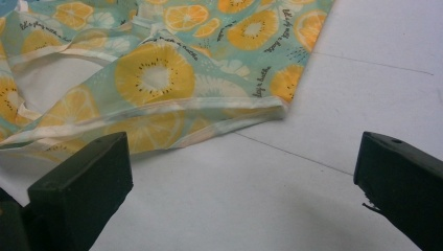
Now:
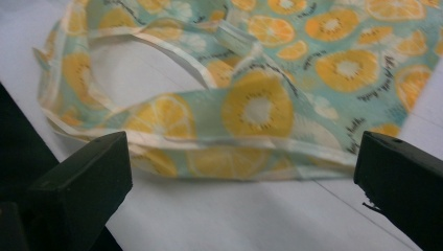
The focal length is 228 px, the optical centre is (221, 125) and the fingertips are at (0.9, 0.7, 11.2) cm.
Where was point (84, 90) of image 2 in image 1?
[12, 111]
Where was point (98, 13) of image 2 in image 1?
[18, 38]
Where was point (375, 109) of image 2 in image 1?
[279, 55]
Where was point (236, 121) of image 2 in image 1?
[134, 91]
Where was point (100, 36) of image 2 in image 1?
[26, 60]
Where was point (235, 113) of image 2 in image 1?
[131, 84]
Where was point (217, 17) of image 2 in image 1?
[132, 15]
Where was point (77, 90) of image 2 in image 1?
[3, 112]
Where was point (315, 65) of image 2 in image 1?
[226, 34]
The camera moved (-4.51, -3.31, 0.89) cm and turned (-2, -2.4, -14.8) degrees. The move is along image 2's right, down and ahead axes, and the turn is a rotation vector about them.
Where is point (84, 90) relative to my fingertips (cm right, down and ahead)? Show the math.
Same point in image 1: (12, 111)
Lens distortion: small
Without the rotation = (12, 111) rotated by (2, 2.4, 14.8) degrees = (39, 53)
Shift in x = 39 - 84 = -45 px
Pixels from centre = 39 - 221 = -182 px
Depth = (focal length * move right - pixels from centre * move ahead) / shift = (228 * (-4.51) - (-182) * 0.89) / (-45) = (-1028.28 - (-161.98)) / (-45) = -866.3 / (-45) = 19.3 cm
Right of the camera = (x - centre x) * depth / focal length = (84 - 221) * 19.3 / 228 = -11.6 cm
Down from the camera = (y - centre y) * depth / focal length = (90 - 125) * 19.3 / 228 = -3.0 cm
Offset = (right, down, depth) - fingertips = (-11.6, -3.0, 19.3) - (0.9, 0.7, 11.2) = (-12.5, -3.7, 8.1) cm
Between the fingers? no
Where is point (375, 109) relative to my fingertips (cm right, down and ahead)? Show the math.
Same point in image 1: (279, 55)
Lens distortion: small
Without the rotation = (279, 55) rotated by (2, 2.4, 14.8) degrees = (307, 64)
Shift in x = 307 - 375 = -68 px
Pixels from centre = 307 - 221 = 86 px
Depth = (focal length * move right - pixels from centre * move ahead) / shift = (228 * (-4.51) - 86 * 0.89) / (-68) = (-1028.28 - 76.54) / (-68) = -1104.82 / (-68) = 16.2 cm
Right of the camera ~ 11.1 cm
Down from the camera ~ -1.1 cm
Offset = (right, down, depth) - fingertips = (11.1, -1.1, 16.2) - (0.9, 0.7, 11.2) = (10.2, -1.8, 5.0) cm
Between the fingers? no
